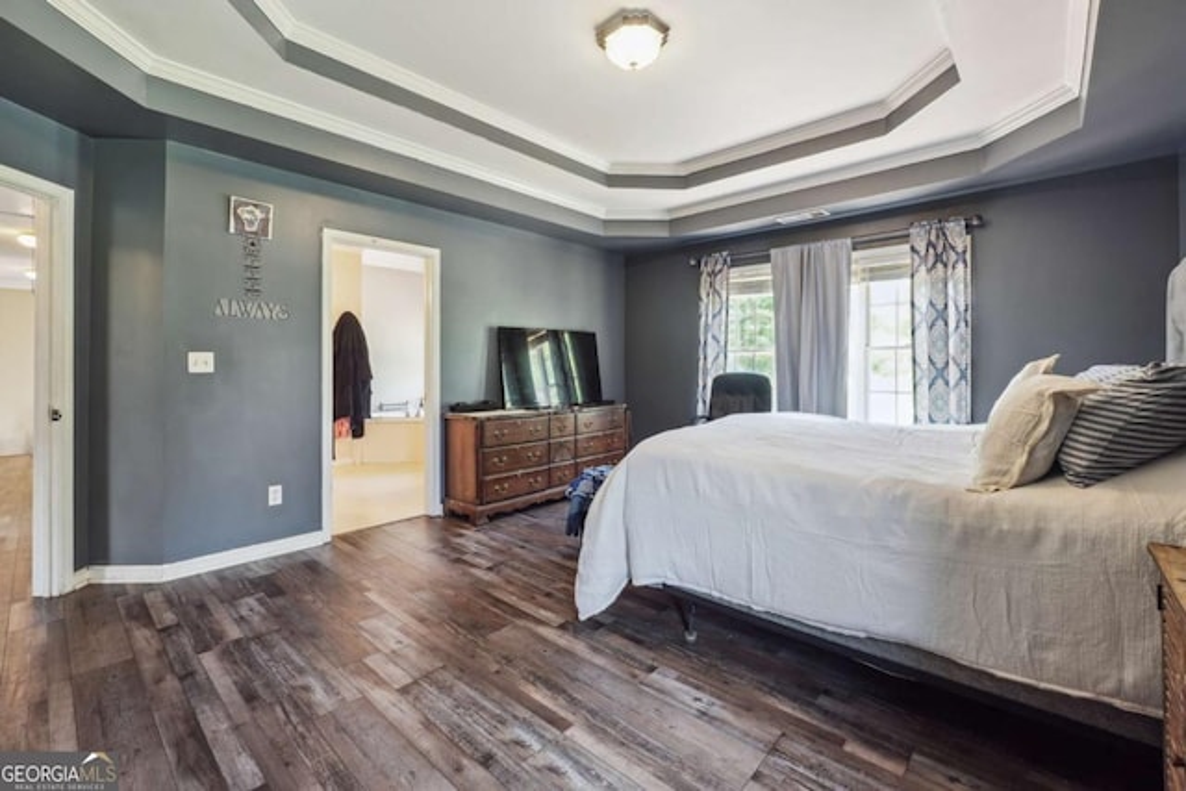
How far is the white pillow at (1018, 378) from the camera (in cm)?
220.7
